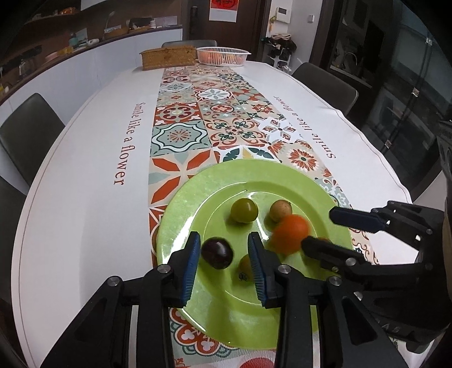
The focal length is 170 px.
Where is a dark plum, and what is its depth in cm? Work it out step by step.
Position in the image: (217, 252)
Edge pixels: (205, 240), (229, 264)
Span in pixels = √((229 - 205)² + (264 - 240)²) = 34 px
Actual span ≈ 3.1 cm
Distance = focal length × actual span / span in pixels = 170 × 3.1 / 34 = 15.5 cm
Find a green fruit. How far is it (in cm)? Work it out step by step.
Position in the image: (244, 211)
Edge pixels: (231, 208), (258, 212)
Span in pixels = √((258 - 231)² + (212 - 208)²) = 27 px
Actual span ≈ 2.9 cm
Distance = focal length × actual span / span in pixels = 170 × 2.9 / 27 = 18.3 cm
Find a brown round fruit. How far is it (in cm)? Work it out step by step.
Position in the image: (280, 210)
Edge pixels: (269, 217), (290, 203)
Span in pixels = √((290 - 269)² + (217 - 203)²) = 25 px
Actual span ≈ 2.8 cm
Distance = focal length × actual span / span in pixels = 170 × 2.8 / 25 = 19.0 cm
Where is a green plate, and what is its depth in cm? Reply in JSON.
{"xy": [198, 198], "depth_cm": 18.9}
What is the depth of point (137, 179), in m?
0.22
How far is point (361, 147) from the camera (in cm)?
34.8
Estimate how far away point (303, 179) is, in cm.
21.7
